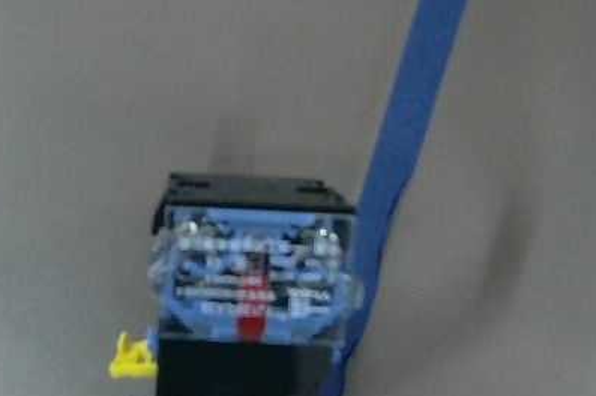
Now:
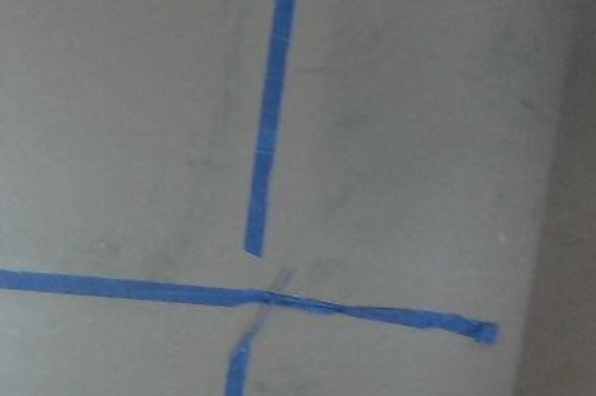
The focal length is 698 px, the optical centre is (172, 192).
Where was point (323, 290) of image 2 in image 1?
out of view
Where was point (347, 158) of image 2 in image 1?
out of view
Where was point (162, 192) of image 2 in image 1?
out of view
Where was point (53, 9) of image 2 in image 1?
out of view
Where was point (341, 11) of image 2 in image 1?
out of view
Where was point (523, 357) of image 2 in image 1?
out of view
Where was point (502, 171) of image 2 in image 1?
out of view
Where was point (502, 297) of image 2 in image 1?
out of view
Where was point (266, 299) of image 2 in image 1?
out of view
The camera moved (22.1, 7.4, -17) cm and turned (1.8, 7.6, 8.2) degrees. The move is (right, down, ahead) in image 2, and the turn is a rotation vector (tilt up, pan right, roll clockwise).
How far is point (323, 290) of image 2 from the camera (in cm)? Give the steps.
Match in image 1: out of view, so can't triangulate
Depth ≈ 35.8 cm
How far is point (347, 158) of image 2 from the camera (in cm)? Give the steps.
Match in image 1: out of view, so can't triangulate
Depth ≈ 34.8 cm
